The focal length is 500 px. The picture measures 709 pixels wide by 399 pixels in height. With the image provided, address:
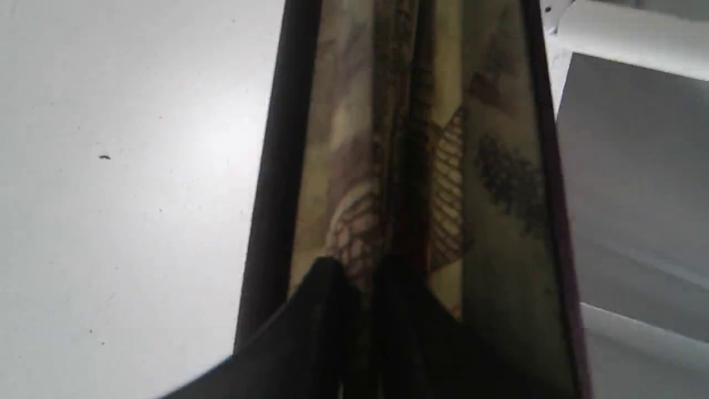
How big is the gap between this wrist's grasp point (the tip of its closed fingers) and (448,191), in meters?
0.034

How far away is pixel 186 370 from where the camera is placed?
0.277m

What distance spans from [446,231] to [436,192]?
10 millimetres

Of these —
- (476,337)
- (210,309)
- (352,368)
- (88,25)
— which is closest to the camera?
(476,337)

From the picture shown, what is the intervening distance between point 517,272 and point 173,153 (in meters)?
0.184

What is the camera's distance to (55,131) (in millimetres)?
213

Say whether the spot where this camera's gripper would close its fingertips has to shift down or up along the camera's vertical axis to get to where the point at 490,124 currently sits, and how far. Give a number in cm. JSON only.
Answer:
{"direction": "up", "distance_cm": 4.2}

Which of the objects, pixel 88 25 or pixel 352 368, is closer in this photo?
pixel 352 368

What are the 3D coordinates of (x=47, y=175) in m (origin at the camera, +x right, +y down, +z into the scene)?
(-0.132, 0.002, 0.214)

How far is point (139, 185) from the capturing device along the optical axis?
0.240 meters

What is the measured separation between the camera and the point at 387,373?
0.100m

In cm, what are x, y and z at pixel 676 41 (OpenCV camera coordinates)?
(18.0, -7.3, 28.7)

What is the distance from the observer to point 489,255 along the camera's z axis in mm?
124

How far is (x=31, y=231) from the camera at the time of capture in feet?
0.702

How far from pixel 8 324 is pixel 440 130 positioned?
0.205 meters

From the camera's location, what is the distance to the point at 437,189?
5.04 inches

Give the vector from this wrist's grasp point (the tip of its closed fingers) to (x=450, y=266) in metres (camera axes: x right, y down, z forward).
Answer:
(0.022, -0.006, 0.003)

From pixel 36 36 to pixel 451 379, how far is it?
0.696ft

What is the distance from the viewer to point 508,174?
12.8 centimetres

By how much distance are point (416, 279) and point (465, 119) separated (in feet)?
0.162

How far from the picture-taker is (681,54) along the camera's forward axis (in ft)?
0.943

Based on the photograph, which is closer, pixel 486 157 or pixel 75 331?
pixel 486 157

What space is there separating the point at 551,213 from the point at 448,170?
27mm

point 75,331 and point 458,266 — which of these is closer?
point 458,266

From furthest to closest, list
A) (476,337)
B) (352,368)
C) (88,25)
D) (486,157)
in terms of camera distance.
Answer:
(88,25) → (486,157) → (352,368) → (476,337)

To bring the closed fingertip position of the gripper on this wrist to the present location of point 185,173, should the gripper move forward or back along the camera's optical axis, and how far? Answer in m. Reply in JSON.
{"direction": "forward", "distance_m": 0.134}

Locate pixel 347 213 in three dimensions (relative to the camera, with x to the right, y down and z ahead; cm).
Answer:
(-0.3, 1.0, 11.4)
